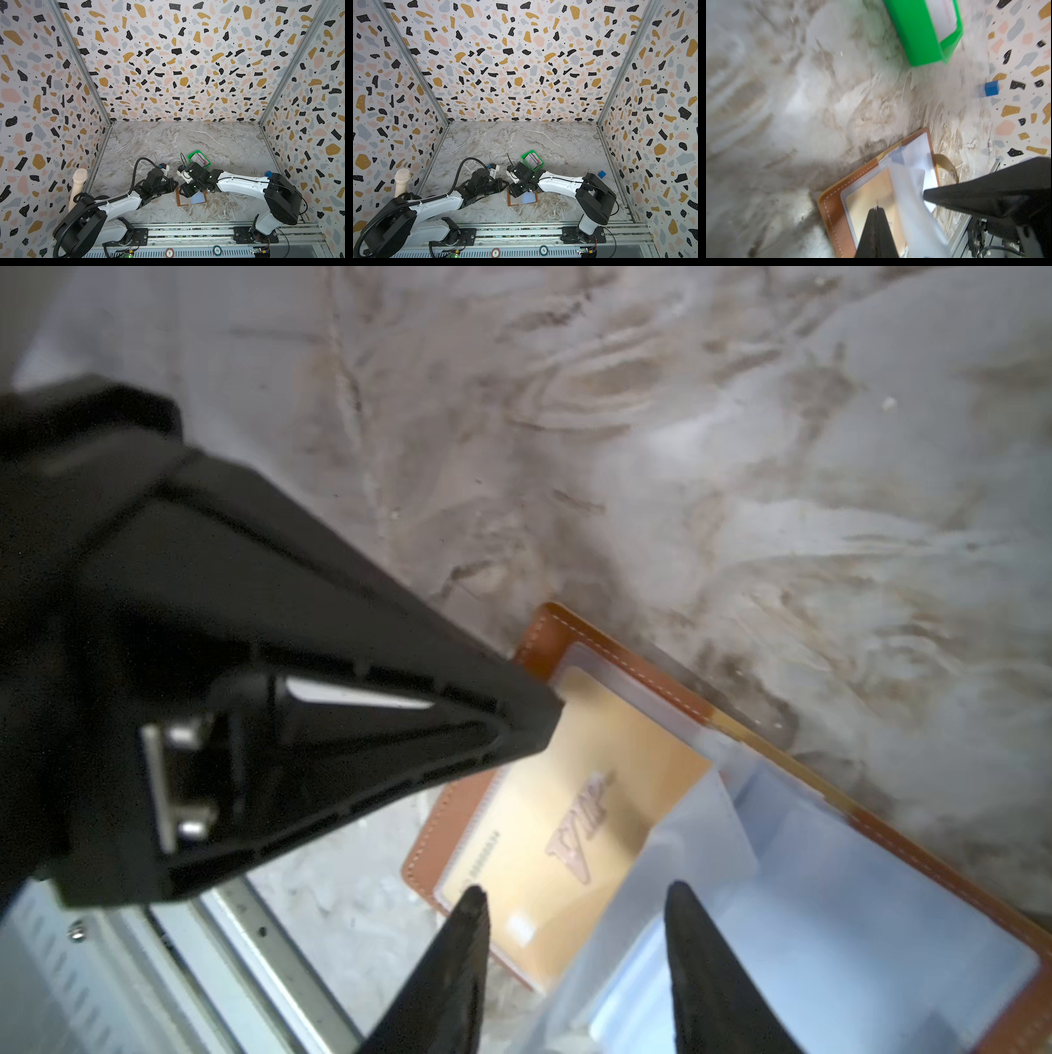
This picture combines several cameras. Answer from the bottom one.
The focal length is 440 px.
- Gripper aimed at the gold card near [572, 812], within 3.2 cm?
(A) No
(B) Yes
- B
- How far does the camera sit from the gold card near [572, 812]?
(A) 19.7 cm
(B) 28.6 cm
(C) 9.4 cm
(D) 13.6 cm
- D
